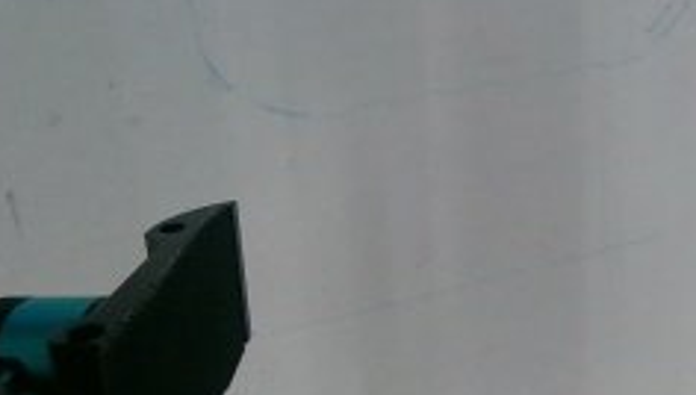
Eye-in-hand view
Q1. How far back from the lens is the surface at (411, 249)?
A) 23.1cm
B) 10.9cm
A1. A)

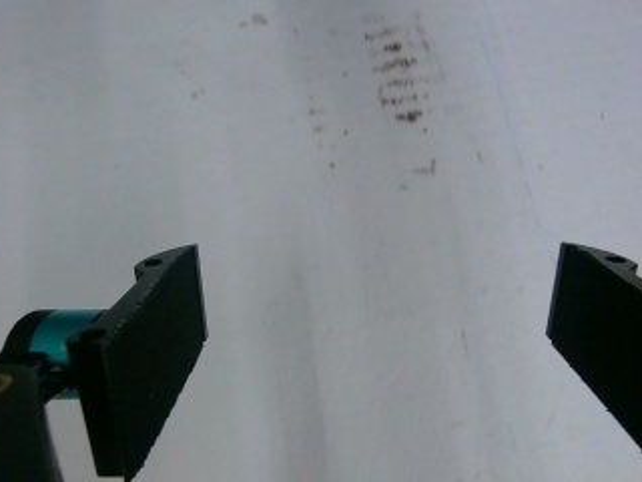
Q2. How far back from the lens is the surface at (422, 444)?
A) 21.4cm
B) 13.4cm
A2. A)

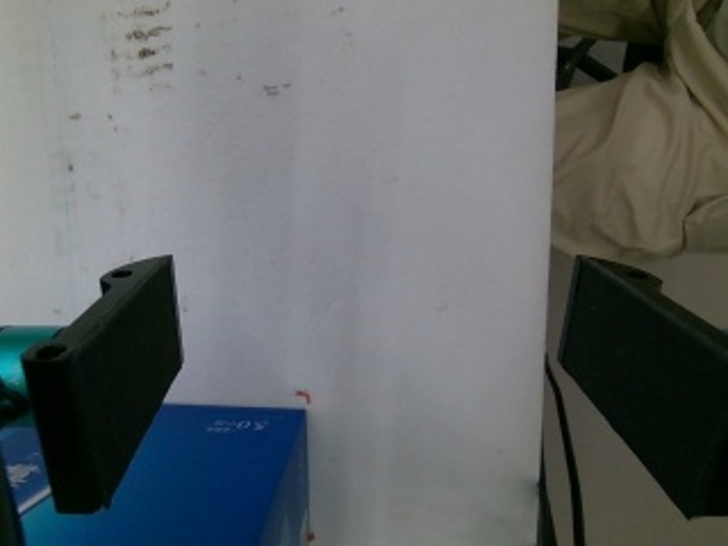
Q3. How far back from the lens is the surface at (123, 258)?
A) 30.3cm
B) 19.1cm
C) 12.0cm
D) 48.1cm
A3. A)

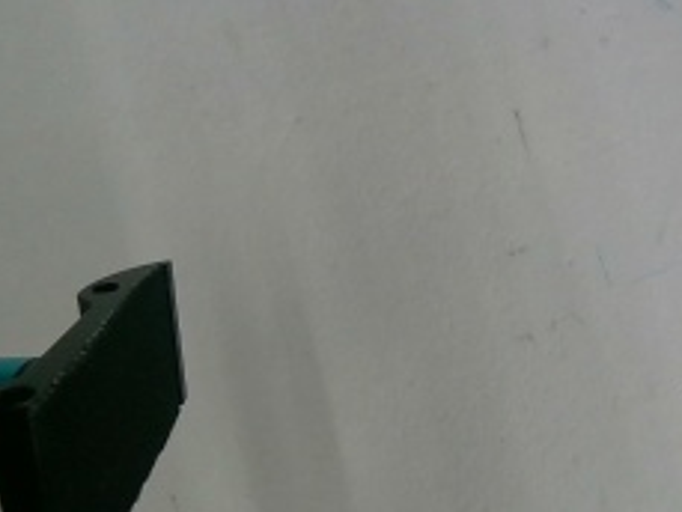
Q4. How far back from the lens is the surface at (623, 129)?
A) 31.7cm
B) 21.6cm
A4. B)

